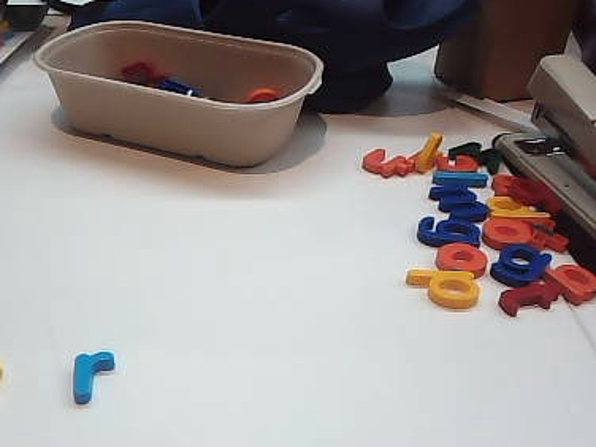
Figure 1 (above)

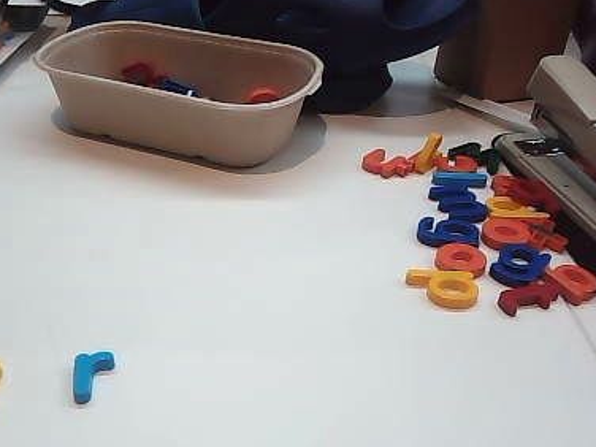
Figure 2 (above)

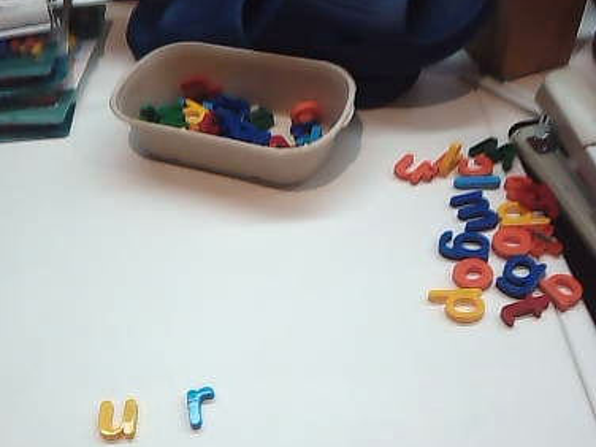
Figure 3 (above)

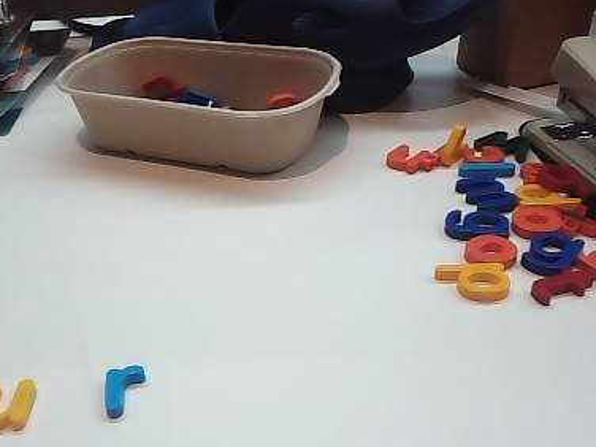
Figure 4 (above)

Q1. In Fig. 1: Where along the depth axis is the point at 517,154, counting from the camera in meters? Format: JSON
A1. {"estimate_m": 0.470}

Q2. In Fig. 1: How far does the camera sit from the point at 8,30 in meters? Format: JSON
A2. {"estimate_m": 0.602}

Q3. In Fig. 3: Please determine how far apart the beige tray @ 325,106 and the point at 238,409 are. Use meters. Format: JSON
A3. {"estimate_m": 0.265}

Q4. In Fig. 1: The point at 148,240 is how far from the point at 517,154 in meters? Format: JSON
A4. {"estimate_m": 0.239}

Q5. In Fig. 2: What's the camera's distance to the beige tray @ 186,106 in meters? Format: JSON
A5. {"estimate_m": 0.426}

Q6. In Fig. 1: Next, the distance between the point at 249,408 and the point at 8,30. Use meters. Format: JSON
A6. {"estimate_m": 0.457}

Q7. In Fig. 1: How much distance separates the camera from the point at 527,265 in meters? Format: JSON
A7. {"estimate_m": 0.376}

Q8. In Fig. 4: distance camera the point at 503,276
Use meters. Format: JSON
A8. {"estimate_m": 0.354}

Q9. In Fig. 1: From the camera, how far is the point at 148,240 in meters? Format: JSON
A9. {"estimate_m": 0.381}

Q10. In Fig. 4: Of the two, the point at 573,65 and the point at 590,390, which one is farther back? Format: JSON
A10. {"estimate": "point at 573,65"}

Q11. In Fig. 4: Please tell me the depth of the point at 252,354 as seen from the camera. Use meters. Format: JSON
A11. {"estimate_m": 0.318}

